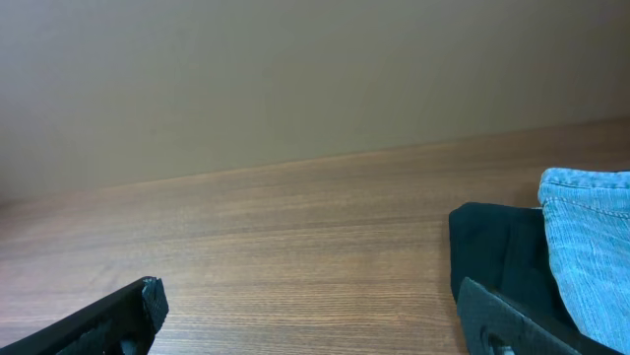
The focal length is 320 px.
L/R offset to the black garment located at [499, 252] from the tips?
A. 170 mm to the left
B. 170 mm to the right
B

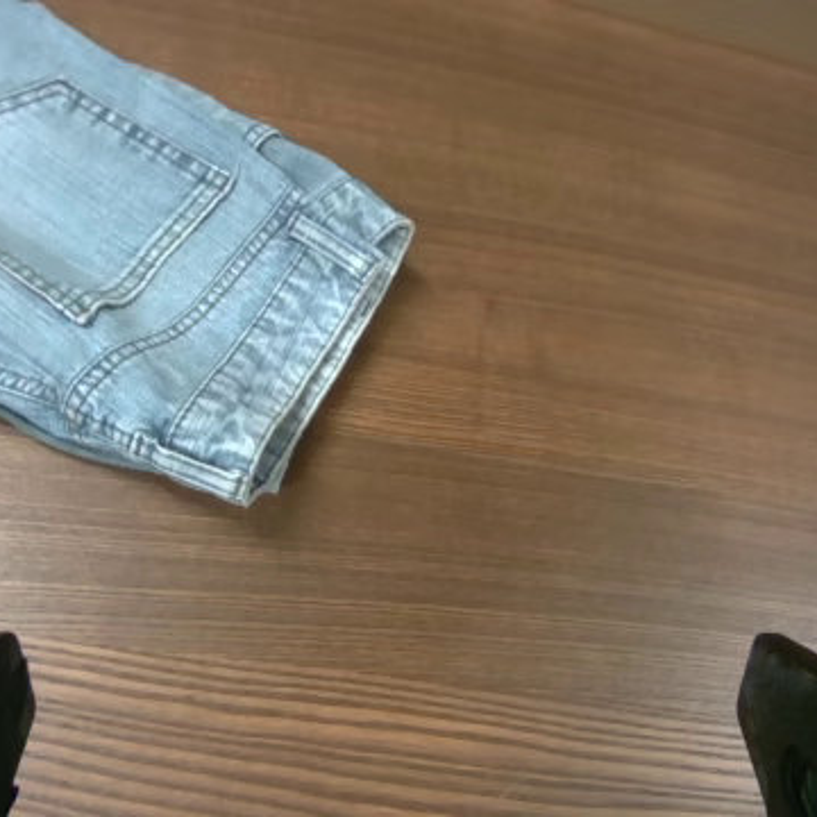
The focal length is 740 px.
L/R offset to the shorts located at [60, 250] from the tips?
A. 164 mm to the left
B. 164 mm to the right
A

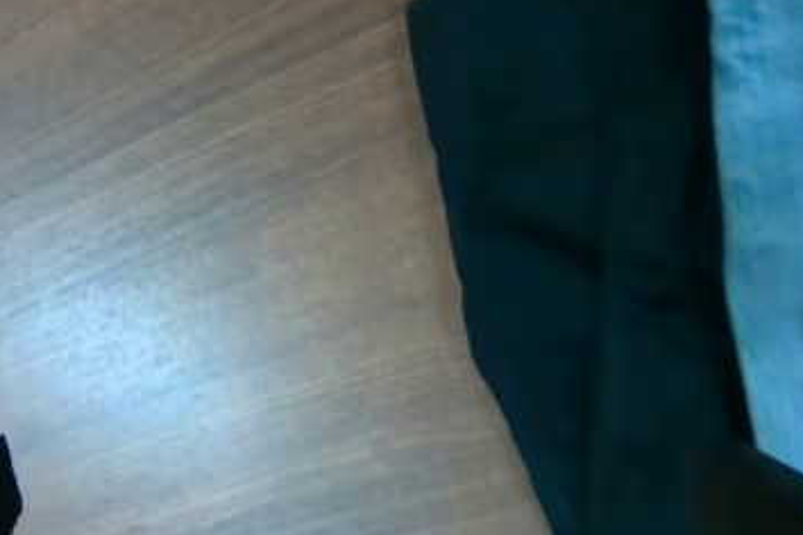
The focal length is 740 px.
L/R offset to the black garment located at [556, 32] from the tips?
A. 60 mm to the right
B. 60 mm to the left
A

